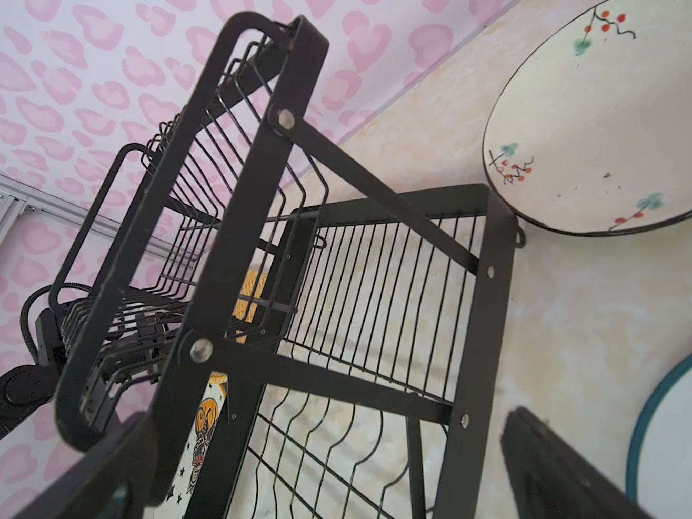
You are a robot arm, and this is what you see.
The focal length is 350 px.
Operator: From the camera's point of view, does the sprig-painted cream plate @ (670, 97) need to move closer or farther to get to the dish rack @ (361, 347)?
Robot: farther
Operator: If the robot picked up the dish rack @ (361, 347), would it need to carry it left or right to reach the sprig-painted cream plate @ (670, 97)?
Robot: right
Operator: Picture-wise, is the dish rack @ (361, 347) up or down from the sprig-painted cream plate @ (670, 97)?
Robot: down
